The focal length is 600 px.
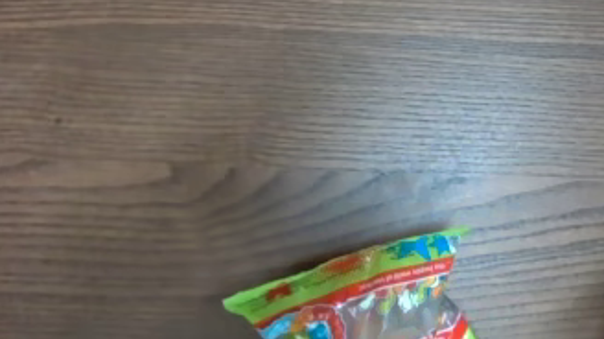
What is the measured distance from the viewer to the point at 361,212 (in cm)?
38.5

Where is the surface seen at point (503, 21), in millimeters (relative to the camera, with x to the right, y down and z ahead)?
(135, -100, 386)

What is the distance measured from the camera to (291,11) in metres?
0.40

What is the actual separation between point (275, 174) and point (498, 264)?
156 millimetres

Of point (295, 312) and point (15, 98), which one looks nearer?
point (295, 312)

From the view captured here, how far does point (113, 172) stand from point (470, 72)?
0.24 meters

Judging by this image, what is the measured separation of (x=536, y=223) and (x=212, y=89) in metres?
0.23

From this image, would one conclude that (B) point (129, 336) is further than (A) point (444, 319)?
Yes

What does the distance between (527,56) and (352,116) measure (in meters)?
0.12

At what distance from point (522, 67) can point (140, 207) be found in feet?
0.86

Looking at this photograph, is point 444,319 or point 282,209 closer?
point 444,319

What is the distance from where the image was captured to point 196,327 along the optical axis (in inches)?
15.30

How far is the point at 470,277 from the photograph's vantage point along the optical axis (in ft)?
1.24

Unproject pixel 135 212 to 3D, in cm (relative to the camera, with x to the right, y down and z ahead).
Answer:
(-10.1, 2.7, 39.5)

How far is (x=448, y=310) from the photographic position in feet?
1.13

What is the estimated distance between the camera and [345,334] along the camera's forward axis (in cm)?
32.5

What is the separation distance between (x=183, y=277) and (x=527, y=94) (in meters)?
0.25

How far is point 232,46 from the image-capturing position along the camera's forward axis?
39.7cm

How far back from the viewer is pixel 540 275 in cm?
37.5

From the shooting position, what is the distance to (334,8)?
39.4cm

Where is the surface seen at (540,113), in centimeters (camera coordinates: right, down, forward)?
(15.9, -3.8, 38.1)
